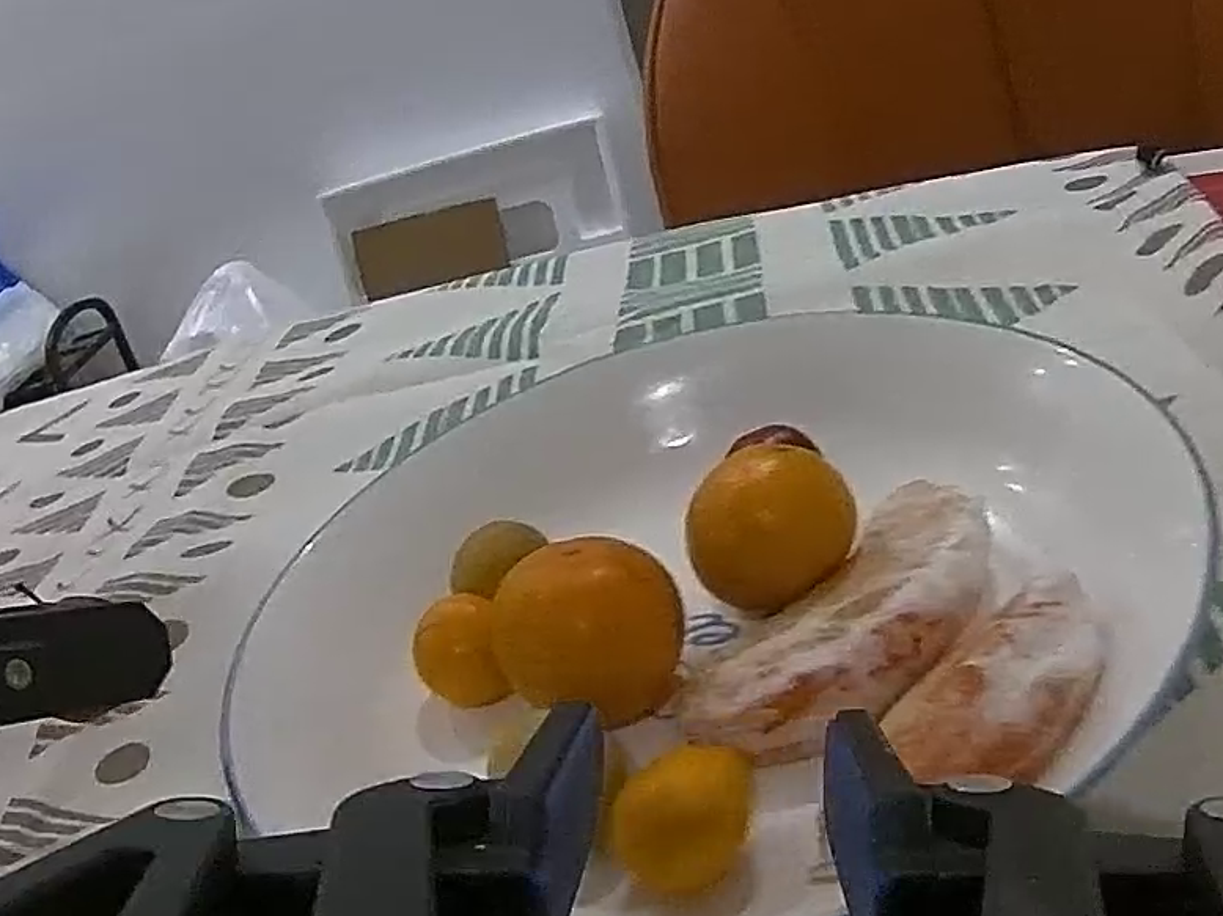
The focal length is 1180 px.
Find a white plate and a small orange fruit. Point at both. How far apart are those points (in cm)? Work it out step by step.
White plate: at (1088, 479), depth ~ 24.2 cm
Small orange fruit: at (451, 643), depth ~ 25.4 cm
Gap across the image ~ 14.3 cm
Depth gap = 25.4 - 24.2 = 1.2 cm
Total distance = sqrt(gap across the image**2 + depth gap**2) = sqrt(14.3**2 + 1.2**2) = 14.4 cm
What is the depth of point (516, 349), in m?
0.44
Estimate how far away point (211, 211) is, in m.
1.77
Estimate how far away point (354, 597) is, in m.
0.27
